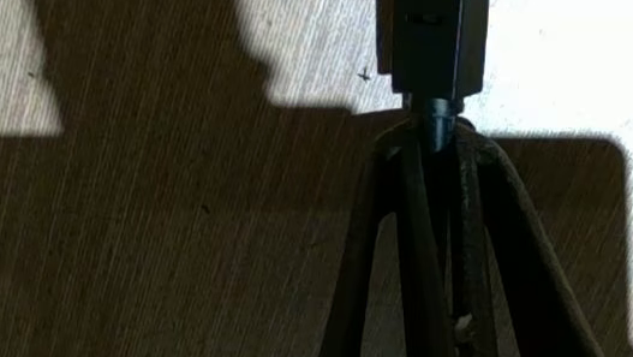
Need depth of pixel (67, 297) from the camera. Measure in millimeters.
approx. 141 millimeters
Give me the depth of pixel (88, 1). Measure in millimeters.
approx. 126 millimeters
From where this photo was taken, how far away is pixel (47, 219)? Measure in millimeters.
approx. 137 millimeters
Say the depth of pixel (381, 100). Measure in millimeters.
approx. 125 millimeters
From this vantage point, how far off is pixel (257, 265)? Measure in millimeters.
approx. 137 millimeters
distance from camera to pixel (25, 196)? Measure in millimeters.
approx. 136 millimeters
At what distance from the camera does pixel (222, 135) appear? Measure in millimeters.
approx. 130 millimeters
